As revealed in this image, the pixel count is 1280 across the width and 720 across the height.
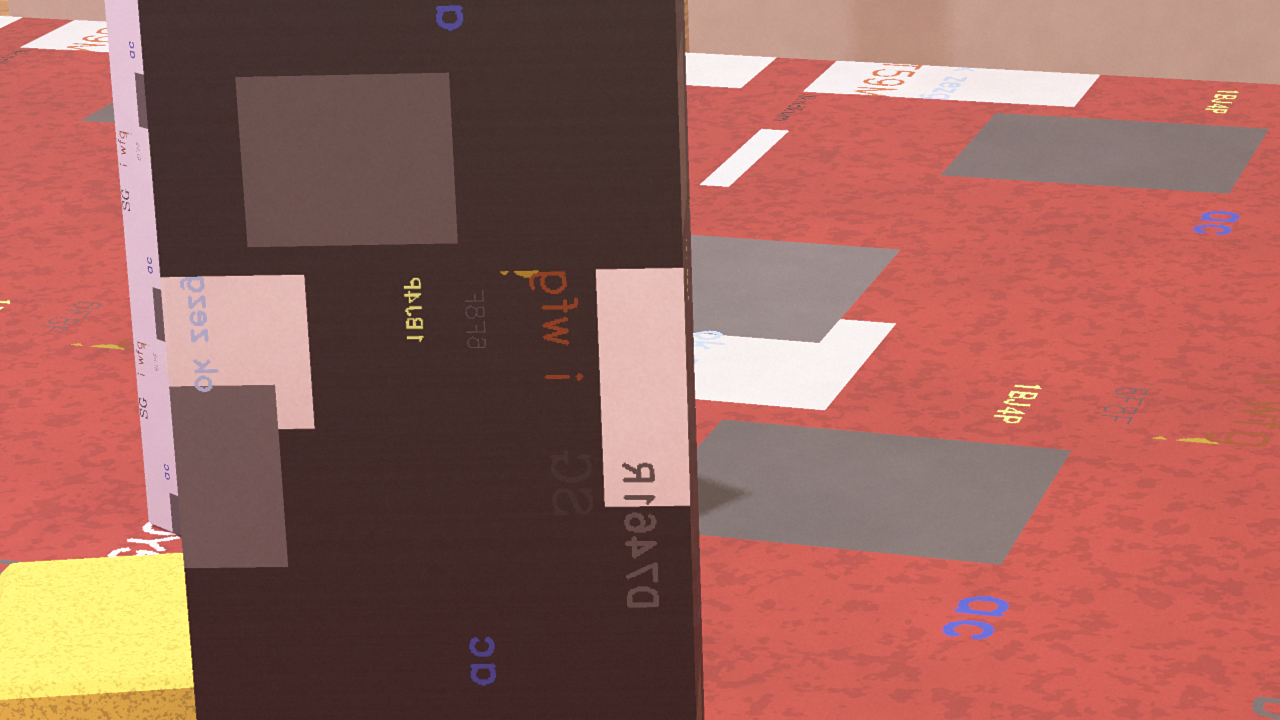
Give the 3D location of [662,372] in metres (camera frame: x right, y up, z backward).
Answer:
(0.004, -0.002, -0.565)

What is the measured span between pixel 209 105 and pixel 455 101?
0.129 feet

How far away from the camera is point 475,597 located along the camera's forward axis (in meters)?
0.58

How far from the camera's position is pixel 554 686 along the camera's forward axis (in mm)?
585

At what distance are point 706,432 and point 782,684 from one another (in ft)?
0.49

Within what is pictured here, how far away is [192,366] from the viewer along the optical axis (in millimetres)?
568

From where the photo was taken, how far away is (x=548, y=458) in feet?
1.87

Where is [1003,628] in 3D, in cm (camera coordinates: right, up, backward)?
(7.8, -5.8, -74.4)

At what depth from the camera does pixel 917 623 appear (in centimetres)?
74.8

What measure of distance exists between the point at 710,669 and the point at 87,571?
5.16 inches

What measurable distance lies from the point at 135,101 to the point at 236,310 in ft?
0.72

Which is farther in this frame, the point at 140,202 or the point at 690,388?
the point at 140,202

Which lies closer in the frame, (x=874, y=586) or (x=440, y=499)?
(x=440, y=499)

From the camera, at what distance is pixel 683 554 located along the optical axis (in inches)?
22.67

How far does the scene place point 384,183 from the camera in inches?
21.92

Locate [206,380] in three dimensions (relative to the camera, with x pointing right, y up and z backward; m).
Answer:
(-0.071, -0.003, -0.569)

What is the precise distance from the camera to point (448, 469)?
1.879ft

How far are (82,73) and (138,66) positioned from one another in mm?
460

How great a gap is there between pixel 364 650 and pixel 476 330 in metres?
0.06

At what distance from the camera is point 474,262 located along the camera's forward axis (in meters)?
0.56
